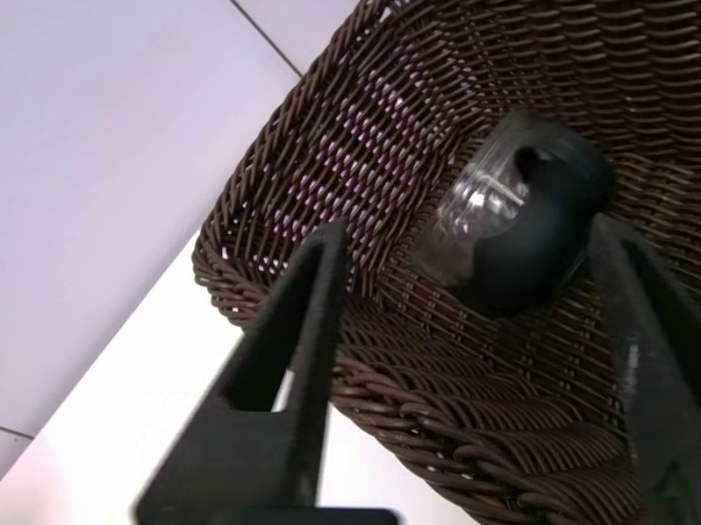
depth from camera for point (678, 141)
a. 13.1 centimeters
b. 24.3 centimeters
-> b
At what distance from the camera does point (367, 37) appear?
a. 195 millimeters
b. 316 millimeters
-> b
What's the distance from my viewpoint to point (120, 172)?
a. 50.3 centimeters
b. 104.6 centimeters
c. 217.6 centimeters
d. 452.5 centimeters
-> a
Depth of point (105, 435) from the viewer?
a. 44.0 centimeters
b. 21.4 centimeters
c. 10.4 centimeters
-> a
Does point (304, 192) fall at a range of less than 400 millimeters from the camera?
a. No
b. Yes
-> b
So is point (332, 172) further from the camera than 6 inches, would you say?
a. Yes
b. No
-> a
